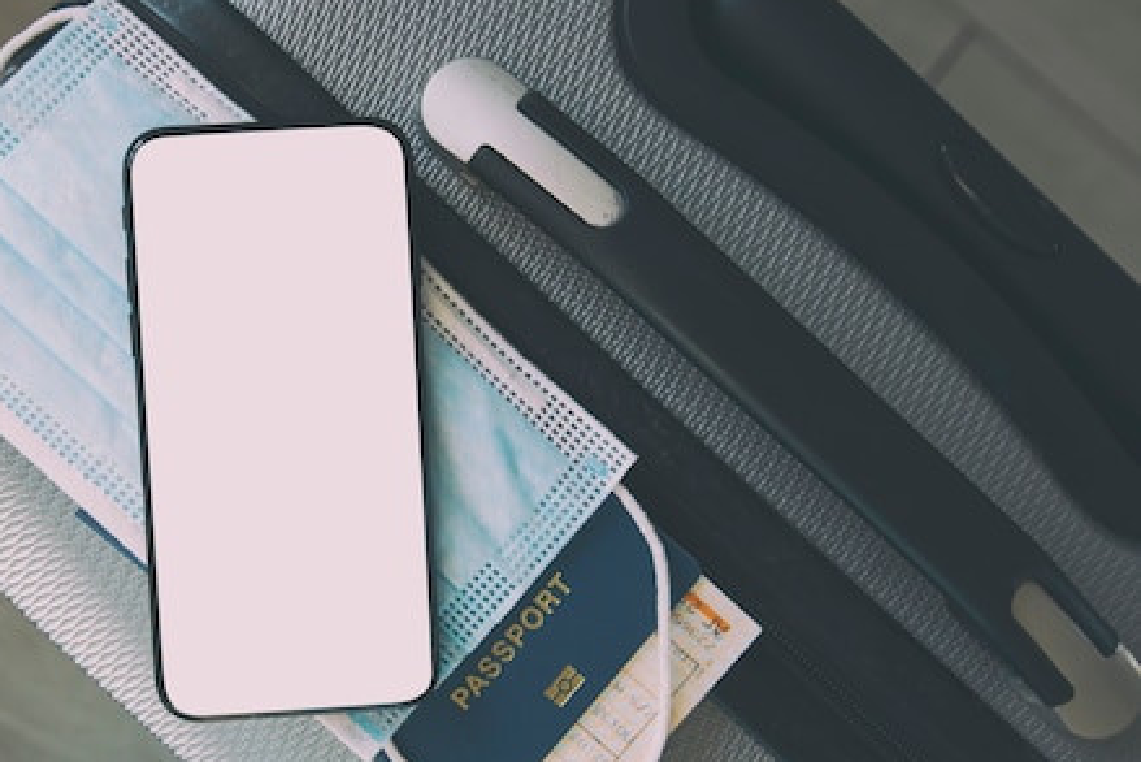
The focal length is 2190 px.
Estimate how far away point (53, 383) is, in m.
0.529
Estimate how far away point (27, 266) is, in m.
0.529
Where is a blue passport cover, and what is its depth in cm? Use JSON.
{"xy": [541, 664], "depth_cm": 54.1}
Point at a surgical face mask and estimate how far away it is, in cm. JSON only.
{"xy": [63, 318], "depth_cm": 53.1}
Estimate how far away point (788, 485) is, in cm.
54.9
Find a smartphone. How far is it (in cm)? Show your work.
Position in the image: (282, 420)
Opposite edges: (261, 128), (297, 711)
Size in pixels = sqrt((297 - 261)^2 + (711 - 128)^2) = 584 px
True size ≈ 14.3 cm
Depth = focal length * true size / size in pixels = 2190 * 14.3 / 584 = 53.6 cm
